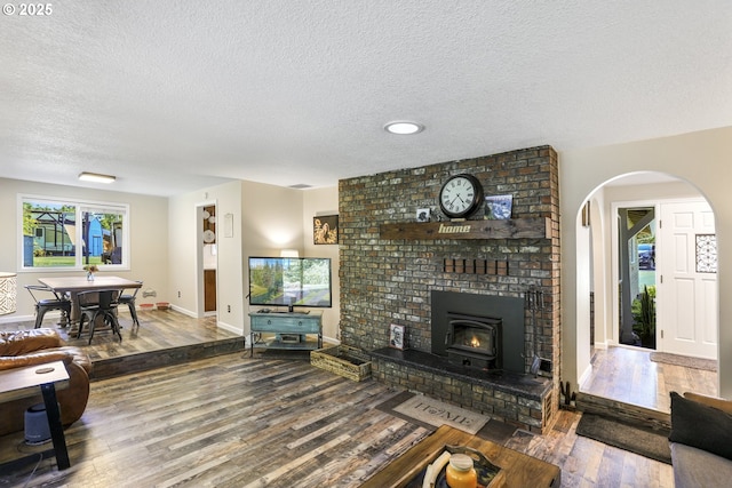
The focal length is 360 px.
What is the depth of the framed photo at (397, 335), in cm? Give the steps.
Edge pixels: (397, 324), (396, 349)
Real span ≈ 28.7 cm
Apparent span = √((397 − 396)² + (349 − 324)²) = 25 px
Distance = focal length × real span ÷ apparent span = 360 × 28.7 ÷ 25 = 413.3 cm
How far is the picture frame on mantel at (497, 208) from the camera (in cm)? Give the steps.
Edge pixels: (484, 206), (512, 206)
Real span ≈ 26.6 cm
Apparent span = 512 − 484 = 28 px
Distance = focal length × real span ÷ apparent span = 360 × 26.6 ÷ 28 = 342.0 cm
